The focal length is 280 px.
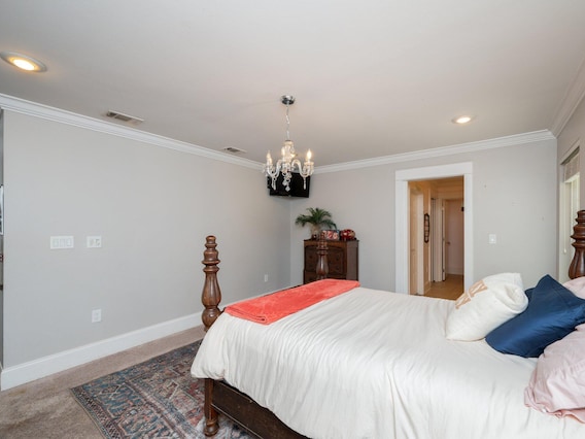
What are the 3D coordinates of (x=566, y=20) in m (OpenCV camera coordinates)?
(1.46, -1.06, 1.40)

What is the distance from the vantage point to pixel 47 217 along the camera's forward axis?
106 inches

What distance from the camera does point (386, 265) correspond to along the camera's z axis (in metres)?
4.31

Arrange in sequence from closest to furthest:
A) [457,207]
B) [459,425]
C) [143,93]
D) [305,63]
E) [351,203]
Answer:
[459,425] < [305,63] < [143,93] < [351,203] < [457,207]

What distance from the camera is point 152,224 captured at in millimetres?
3431

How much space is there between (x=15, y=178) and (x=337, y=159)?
3.68 m

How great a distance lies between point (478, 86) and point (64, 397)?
4060mm

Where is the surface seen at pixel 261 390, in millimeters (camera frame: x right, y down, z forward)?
(-165, 927, 1524)

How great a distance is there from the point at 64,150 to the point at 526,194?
5.09m

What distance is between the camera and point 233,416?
1.72 metres

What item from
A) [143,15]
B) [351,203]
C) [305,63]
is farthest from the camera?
[351,203]

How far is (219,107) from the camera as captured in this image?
257 cm

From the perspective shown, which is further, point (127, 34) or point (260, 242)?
point (260, 242)

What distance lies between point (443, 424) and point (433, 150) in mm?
3601

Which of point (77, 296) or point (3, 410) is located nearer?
point (3, 410)

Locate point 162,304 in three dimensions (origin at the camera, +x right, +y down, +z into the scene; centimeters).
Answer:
(-159, 105, 351)

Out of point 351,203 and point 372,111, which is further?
point 351,203

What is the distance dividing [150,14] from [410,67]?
5.20 feet

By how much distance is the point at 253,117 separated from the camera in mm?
2775

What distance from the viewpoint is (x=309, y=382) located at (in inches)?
53.1

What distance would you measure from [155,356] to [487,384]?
9.86 feet

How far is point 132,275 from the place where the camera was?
128 inches

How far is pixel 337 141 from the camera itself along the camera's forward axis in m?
3.50
